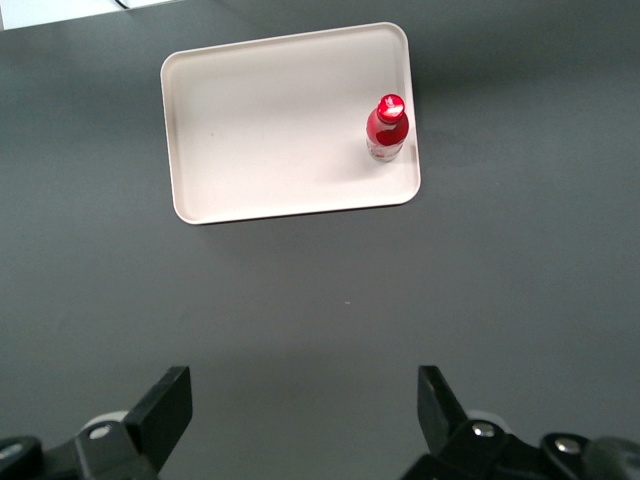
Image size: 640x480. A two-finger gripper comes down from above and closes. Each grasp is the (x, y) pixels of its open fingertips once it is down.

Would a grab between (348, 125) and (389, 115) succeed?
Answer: No

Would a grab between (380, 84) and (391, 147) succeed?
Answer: Yes

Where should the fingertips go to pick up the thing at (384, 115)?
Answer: [[354, 111], [418, 133]]

